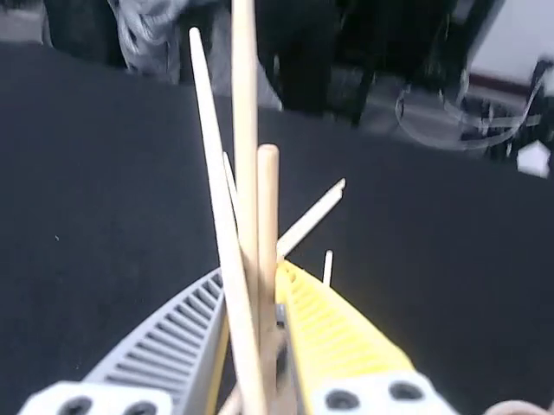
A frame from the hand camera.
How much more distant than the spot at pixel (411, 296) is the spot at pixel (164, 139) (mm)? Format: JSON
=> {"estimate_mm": 76}
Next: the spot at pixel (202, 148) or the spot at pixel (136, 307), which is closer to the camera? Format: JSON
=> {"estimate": "spot at pixel (136, 307)"}
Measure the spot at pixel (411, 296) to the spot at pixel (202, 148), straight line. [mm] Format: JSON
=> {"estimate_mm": 242}
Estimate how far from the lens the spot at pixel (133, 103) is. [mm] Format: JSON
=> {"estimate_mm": 427}
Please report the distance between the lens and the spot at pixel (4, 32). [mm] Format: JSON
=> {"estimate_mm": 1570}
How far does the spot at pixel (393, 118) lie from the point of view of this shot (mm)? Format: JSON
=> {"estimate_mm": 1453}
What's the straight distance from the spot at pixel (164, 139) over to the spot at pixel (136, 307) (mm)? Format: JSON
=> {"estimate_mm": 178}
